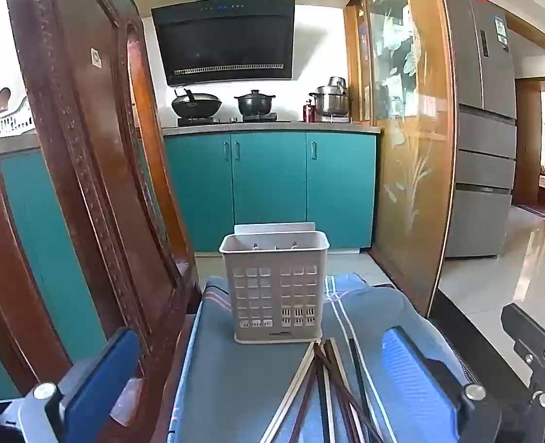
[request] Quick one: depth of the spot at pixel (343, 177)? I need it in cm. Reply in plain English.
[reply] The distance from the camera to the spot at pixel (343, 177) is 164.7 cm.
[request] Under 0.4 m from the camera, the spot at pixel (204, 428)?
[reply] yes
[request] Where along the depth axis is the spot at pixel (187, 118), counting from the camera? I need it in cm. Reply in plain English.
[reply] Looking through the camera, the spot at pixel (187, 118) is about 169.2 cm away.
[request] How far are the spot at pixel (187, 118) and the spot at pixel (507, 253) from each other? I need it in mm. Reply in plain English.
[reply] The spot at pixel (187, 118) and the spot at pixel (507, 253) sit about 2437 mm from each other.
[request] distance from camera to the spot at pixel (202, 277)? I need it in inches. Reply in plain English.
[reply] The spot at pixel (202, 277) has a depth from the camera of 58.9 in.
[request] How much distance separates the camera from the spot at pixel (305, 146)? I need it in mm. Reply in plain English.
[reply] In this image, the depth of the spot at pixel (305, 146) is roughly 1592 mm.
